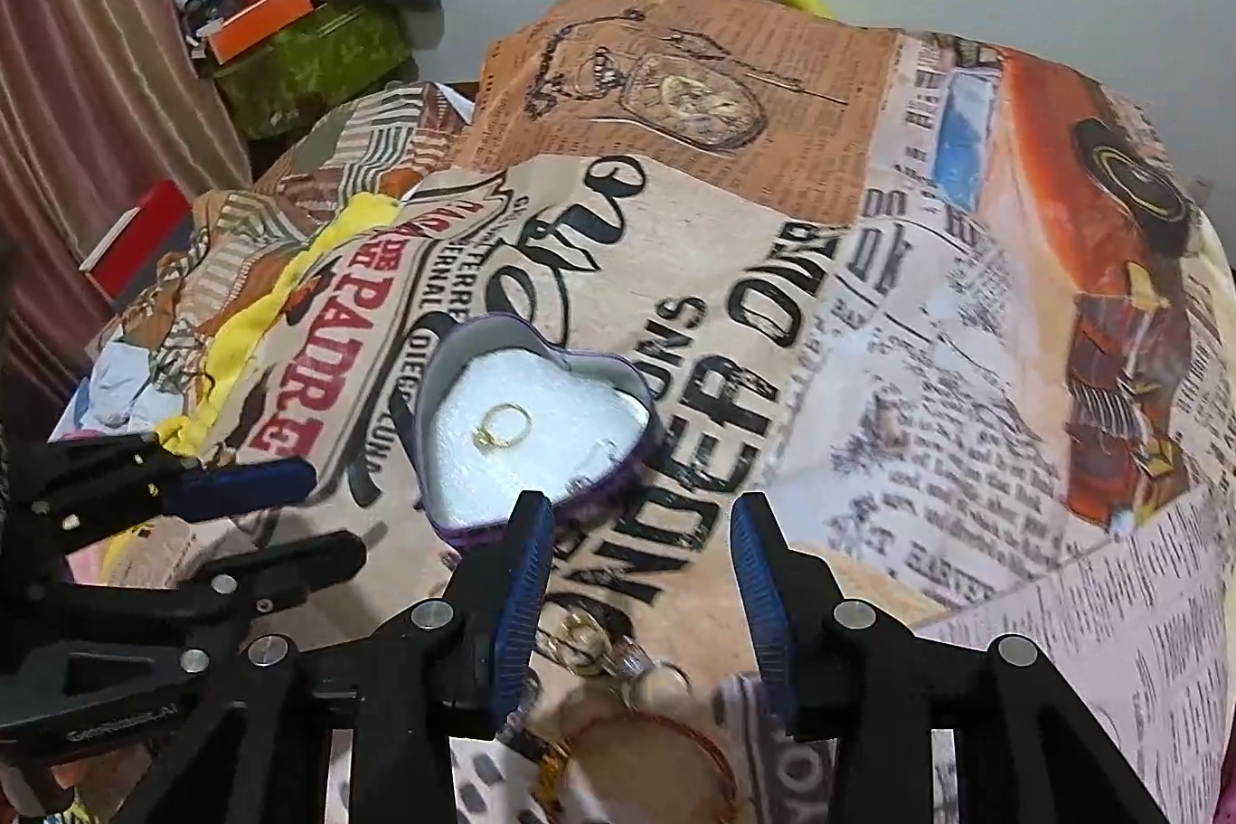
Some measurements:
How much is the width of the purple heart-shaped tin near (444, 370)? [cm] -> 10.0 centimeters.
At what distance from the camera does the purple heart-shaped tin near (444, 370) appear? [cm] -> 23.9 centimeters.
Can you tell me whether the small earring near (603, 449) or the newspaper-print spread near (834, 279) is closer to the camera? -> The small earring.
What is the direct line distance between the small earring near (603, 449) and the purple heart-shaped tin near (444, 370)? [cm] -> 8.1 centimeters.
